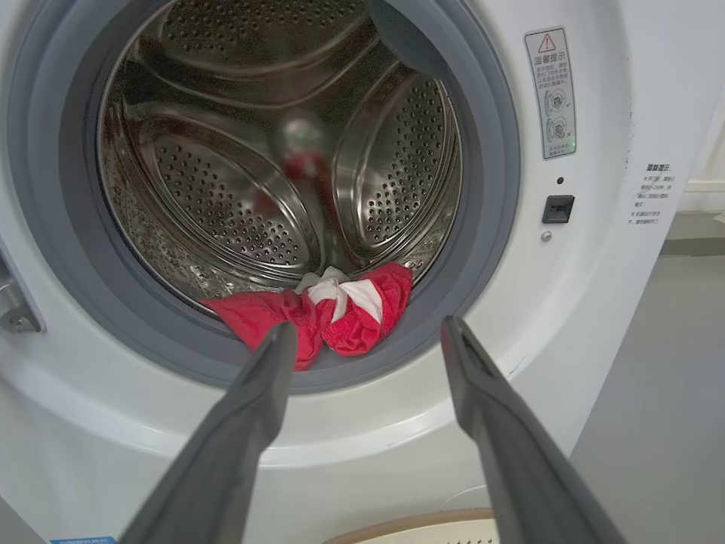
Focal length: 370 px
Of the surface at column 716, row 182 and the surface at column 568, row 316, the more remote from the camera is the surface at column 716, row 182.
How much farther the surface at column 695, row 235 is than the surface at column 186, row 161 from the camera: 24.9 in.
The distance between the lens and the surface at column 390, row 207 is 21.6 in.
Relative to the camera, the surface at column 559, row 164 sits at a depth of 9.6 in.
